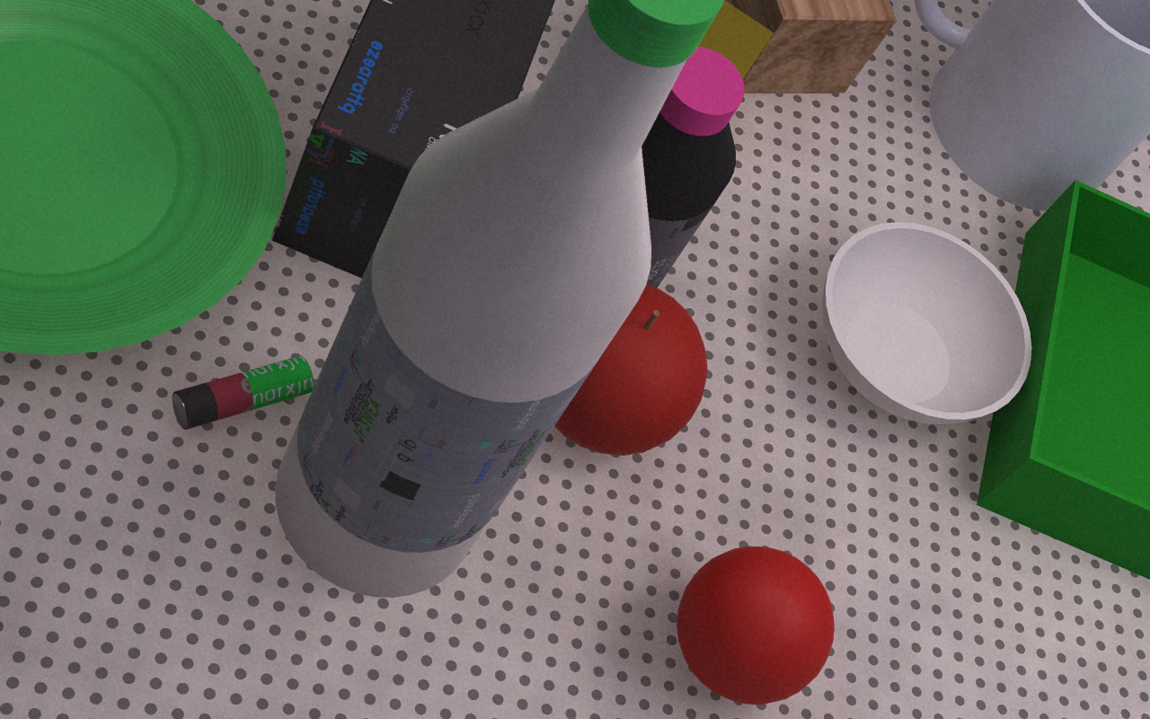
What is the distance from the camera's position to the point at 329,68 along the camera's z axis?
82.4 cm

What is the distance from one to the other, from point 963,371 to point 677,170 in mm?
186

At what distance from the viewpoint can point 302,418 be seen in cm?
68.9

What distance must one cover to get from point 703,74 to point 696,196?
0.151 feet

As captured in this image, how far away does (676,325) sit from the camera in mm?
741

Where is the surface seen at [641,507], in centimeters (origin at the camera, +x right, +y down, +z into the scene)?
(2.5, 5.7, 76.9)

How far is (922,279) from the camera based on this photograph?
85.3cm

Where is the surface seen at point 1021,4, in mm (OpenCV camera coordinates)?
(190, -151, 852)

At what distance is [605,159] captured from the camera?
1.729ft

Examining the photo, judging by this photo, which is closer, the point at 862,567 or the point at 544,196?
the point at 544,196

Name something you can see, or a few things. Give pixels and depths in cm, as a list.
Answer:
- ball (756, 625): 69.8 cm
- box (400, 111): 72.7 cm

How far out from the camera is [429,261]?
56.0cm

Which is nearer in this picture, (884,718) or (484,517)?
(484,517)

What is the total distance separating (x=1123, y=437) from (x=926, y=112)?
0.175 metres

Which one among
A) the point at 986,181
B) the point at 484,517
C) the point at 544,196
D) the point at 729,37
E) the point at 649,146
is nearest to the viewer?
the point at 544,196

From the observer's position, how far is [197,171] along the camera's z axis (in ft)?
2.527

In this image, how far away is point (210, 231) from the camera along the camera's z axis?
2.474 feet

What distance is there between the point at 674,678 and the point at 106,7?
0.341 m
